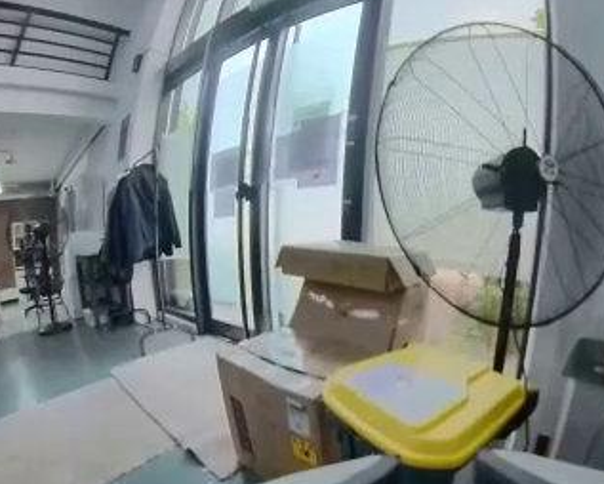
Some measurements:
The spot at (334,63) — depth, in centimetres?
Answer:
175.0 centimetres
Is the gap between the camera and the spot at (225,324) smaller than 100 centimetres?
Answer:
no
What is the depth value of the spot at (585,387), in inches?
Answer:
18.1 inches
